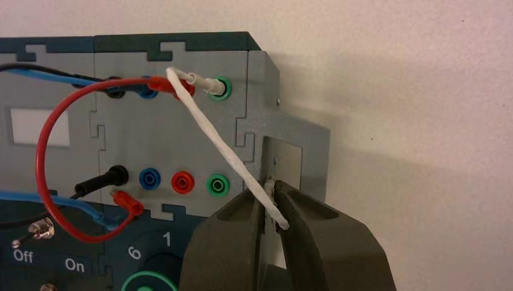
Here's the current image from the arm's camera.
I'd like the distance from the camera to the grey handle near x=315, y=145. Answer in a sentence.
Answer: The grey handle near x=315, y=145 is at a depth of 13.9 cm.
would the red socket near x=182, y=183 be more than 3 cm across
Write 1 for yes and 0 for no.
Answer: 0
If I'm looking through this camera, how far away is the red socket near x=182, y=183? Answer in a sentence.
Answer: In this image, the depth of the red socket near x=182, y=183 is roughly 15.8 cm.
